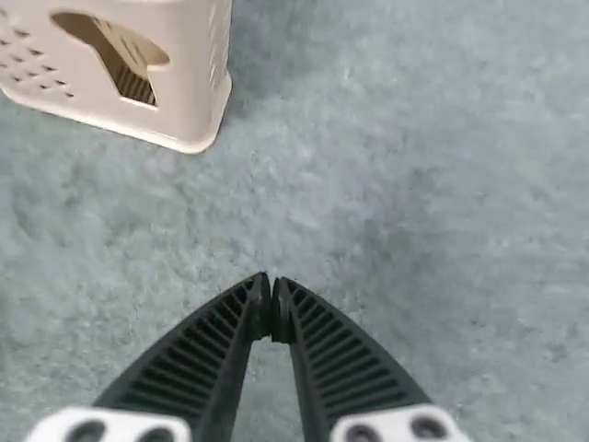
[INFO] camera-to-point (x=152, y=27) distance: 0.169 m.
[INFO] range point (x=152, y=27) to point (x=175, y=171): 0.124 m.
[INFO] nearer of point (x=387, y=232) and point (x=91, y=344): Point (x=91, y=344).
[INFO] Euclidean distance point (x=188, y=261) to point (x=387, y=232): 0.141 m.
